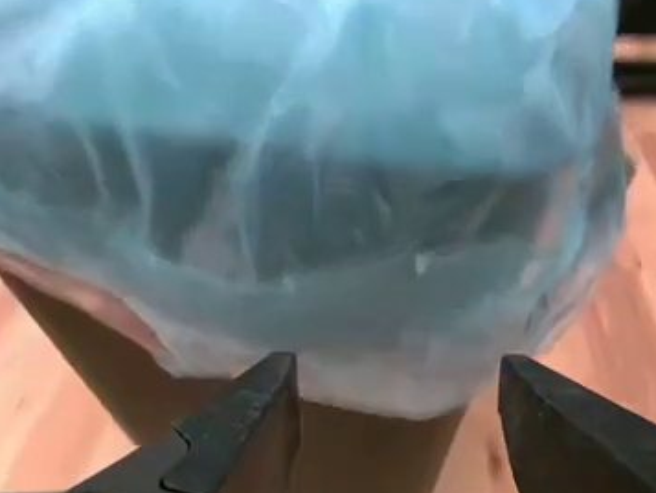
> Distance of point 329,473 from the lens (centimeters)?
roughly 22.7 cm
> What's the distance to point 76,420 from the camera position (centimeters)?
roughly 35.4 cm
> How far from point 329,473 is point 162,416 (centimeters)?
roughly 7.6 cm
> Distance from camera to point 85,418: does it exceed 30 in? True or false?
false
